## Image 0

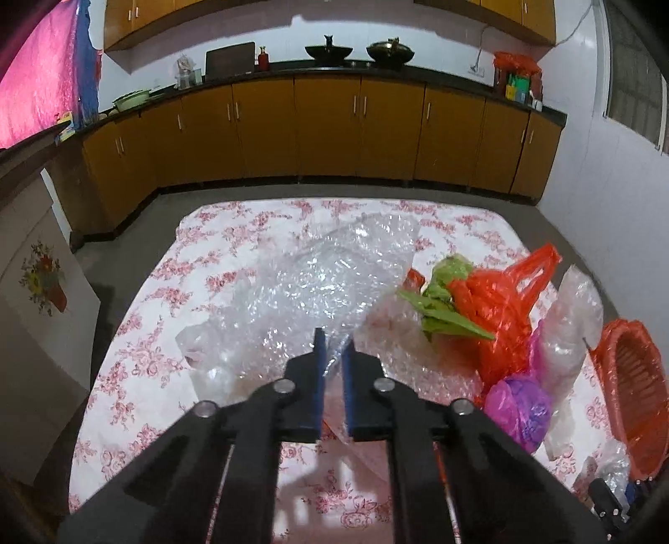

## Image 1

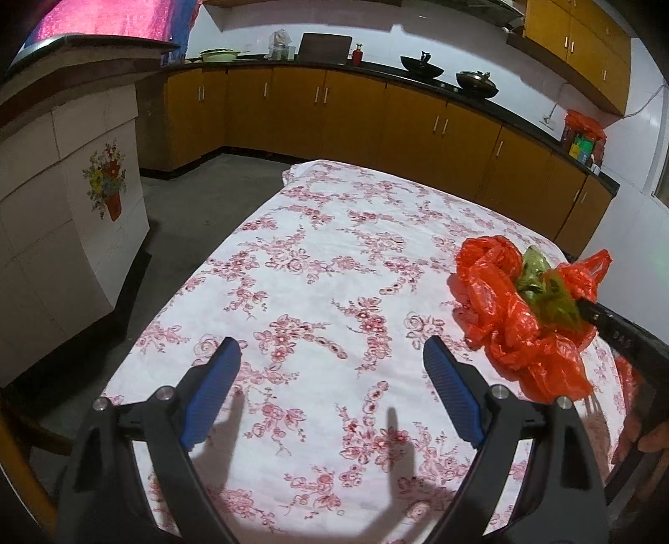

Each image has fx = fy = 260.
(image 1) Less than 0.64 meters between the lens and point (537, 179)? No
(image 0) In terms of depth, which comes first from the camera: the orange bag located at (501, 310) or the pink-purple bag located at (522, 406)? I'd say the pink-purple bag.
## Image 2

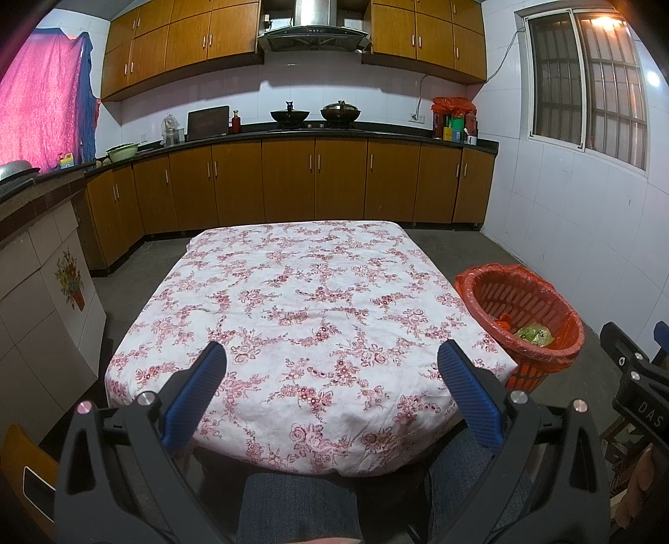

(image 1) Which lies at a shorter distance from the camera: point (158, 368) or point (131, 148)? It looks like point (158, 368) is nearer.
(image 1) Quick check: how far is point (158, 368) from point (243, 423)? Roughly 0.069 meters.
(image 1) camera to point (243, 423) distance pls Maybe 0.123 meters.
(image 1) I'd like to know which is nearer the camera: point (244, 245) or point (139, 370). Point (139, 370), by the look of it.
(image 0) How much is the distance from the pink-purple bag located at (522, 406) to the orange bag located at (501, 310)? Straight line: 0.069 meters.
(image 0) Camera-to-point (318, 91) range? Maybe 1.190 meters.
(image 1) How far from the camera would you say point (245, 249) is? Point (245, 249) sits about 0.234 meters away.
